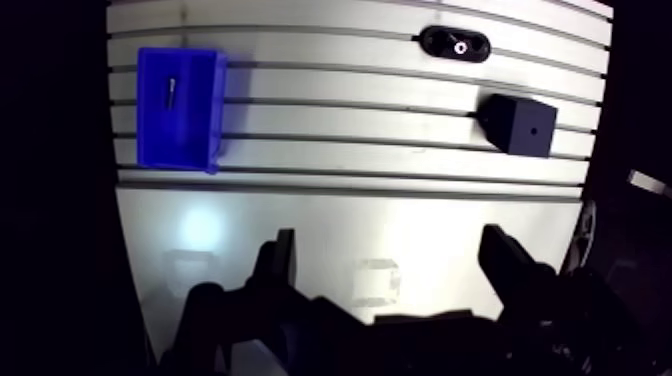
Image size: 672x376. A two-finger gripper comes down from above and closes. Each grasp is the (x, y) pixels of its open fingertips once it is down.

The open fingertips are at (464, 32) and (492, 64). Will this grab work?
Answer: No

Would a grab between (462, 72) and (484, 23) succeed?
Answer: Yes

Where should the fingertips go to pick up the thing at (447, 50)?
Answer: [[466, 73], [473, 21]]

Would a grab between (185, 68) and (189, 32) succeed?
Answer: Yes

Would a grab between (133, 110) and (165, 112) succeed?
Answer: Yes

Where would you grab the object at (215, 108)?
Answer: [[201, 129], [229, 135]]

